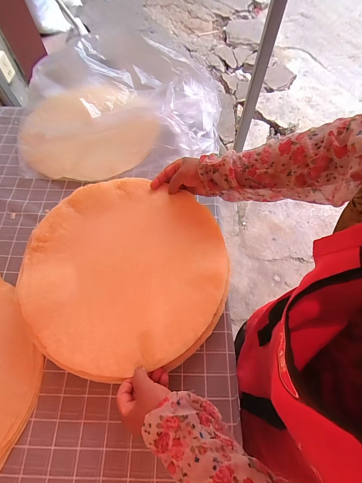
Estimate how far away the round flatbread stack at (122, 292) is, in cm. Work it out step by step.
Edge pixels: (15, 283), (228, 283)
Actual span ~ 38.2 cm
Span in the image = 228 - 15 = 213 px
Focal length ~ 250 px
Distance from the camera = focal length * actual span / span in the image = 250 * 38.2 / 213 = 44.8 cm
